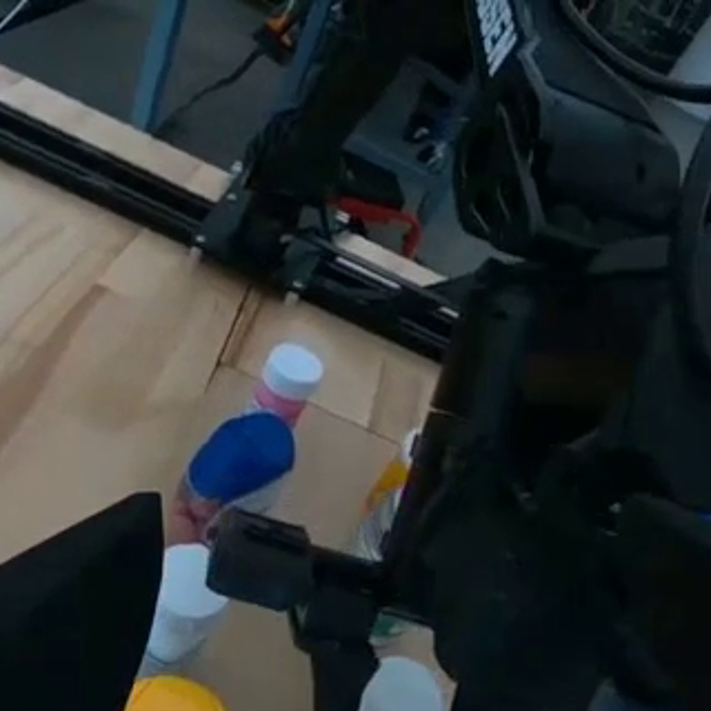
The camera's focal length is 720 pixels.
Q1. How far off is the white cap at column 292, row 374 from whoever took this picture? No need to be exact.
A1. 479 mm

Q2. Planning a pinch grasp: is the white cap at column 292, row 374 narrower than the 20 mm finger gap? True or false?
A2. false

